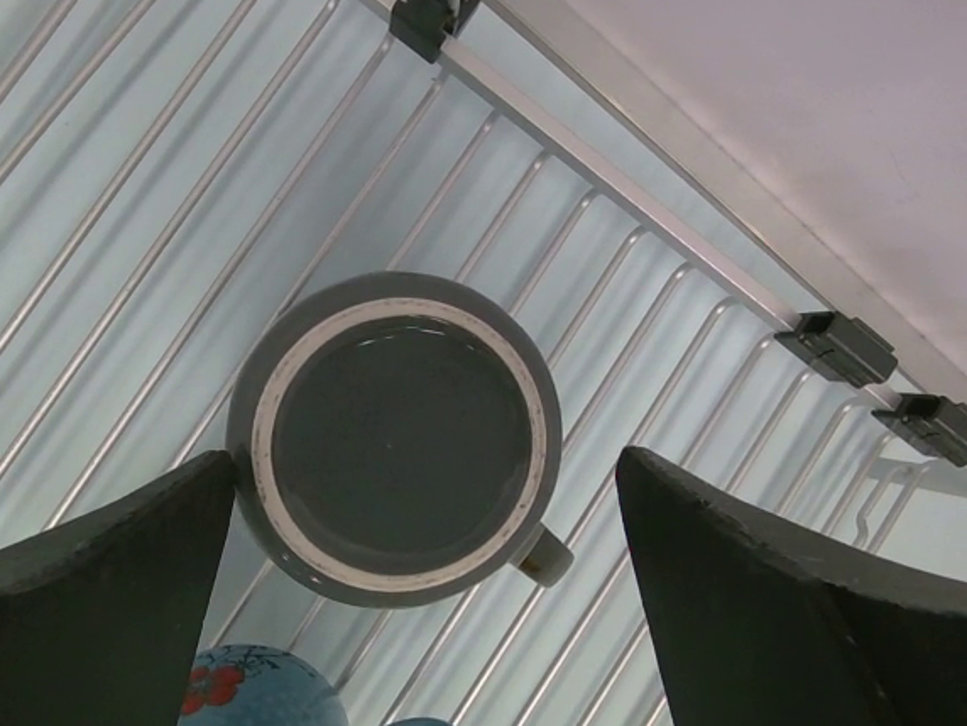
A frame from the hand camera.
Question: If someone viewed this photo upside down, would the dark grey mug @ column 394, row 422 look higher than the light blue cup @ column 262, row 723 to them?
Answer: No

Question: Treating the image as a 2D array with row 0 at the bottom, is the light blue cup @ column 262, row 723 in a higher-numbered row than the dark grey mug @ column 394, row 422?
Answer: No

